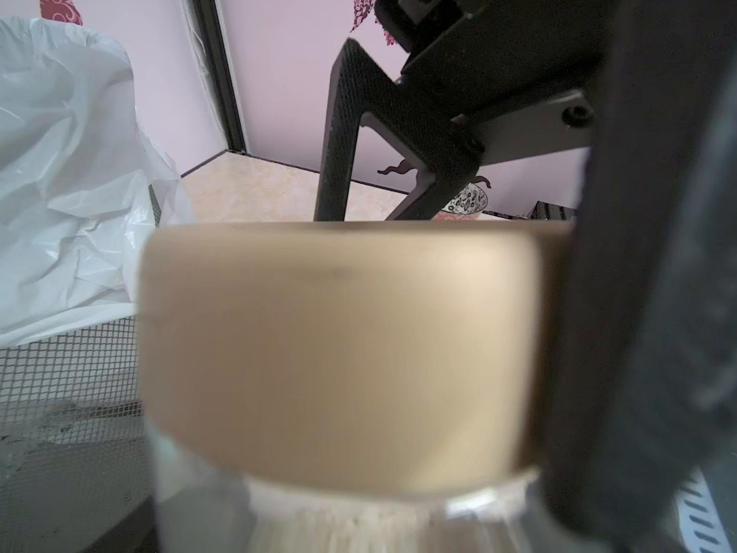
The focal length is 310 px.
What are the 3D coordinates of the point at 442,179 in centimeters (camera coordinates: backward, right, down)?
(-11.5, 2.8, -3.5)

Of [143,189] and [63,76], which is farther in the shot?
[143,189]

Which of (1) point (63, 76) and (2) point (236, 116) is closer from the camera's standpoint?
(1) point (63, 76)

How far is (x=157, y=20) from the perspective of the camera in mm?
576

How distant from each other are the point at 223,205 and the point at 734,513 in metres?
0.744

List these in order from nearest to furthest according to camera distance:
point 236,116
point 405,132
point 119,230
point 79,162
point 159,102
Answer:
point 405,132
point 79,162
point 119,230
point 159,102
point 236,116

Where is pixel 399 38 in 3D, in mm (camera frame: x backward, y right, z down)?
(-102, 11, -77)

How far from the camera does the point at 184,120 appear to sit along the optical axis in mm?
677

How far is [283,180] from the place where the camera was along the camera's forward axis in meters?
0.648

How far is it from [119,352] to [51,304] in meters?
0.098

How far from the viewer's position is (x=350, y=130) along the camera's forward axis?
3.83 inches

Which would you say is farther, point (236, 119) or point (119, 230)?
point (236, 119)

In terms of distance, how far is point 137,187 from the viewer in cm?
15.5

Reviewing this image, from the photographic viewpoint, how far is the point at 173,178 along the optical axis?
198mm

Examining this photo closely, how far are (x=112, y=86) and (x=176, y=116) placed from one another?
2.077ft

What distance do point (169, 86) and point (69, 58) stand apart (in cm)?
64.2

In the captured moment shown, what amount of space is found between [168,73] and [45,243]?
68.2cm

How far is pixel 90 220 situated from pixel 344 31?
1.965 ft

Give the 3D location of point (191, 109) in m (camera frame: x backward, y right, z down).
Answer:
(-0.685, -0.391, -0.347)

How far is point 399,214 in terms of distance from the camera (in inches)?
4.70

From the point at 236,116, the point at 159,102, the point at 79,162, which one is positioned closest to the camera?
the point at 79,162

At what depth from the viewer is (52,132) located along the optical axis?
116 millimetres

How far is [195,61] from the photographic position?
66.7 cm
